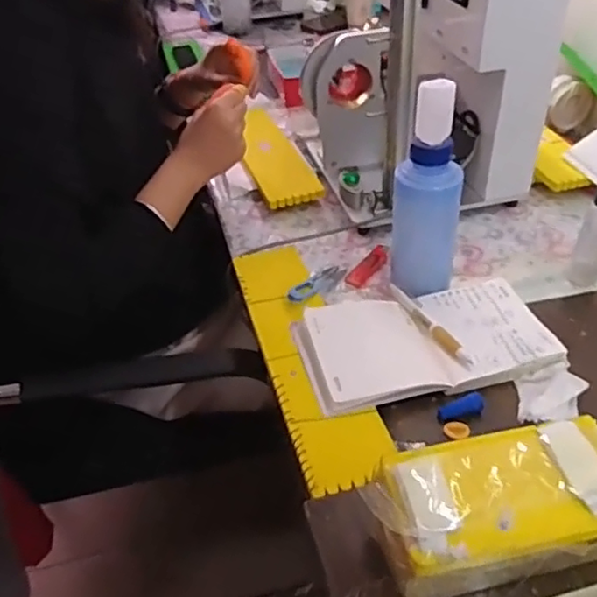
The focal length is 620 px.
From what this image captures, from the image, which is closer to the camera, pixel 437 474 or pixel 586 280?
pixel 437 474

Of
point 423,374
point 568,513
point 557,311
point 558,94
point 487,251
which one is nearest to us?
point 568,513

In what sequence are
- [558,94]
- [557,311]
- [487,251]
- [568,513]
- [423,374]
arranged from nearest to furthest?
[568,513] → [423,374] → [557,311] → [487,251] → [558,94]

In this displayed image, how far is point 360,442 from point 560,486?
180 mm

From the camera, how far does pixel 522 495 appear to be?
384 mm

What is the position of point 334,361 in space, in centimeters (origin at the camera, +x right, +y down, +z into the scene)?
(3.4, 6.0, 58.1)

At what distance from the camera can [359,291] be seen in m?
0.701

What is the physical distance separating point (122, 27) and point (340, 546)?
2.045 ft

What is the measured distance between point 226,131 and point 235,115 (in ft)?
0.069

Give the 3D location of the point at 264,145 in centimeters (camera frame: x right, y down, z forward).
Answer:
(-5.3, -23.9, 96.8)

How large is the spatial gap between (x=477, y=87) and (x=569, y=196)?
0.196 meters

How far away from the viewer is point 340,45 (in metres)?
0.768

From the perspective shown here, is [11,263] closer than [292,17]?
Yes

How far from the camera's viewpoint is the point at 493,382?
22.77 inches

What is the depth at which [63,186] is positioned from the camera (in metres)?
0.585

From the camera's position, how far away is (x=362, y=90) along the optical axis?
0.820 metres

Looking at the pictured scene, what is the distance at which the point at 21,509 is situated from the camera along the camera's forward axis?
0.796 metres

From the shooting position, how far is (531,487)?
38.7cm

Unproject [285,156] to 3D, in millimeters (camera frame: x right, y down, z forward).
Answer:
(-20, -220, 957)

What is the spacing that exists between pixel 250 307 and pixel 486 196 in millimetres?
340

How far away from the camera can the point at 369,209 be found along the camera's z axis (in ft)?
2.610

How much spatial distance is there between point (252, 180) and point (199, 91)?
140 millimetres

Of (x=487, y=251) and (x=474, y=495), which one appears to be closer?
(x=474, y=495)
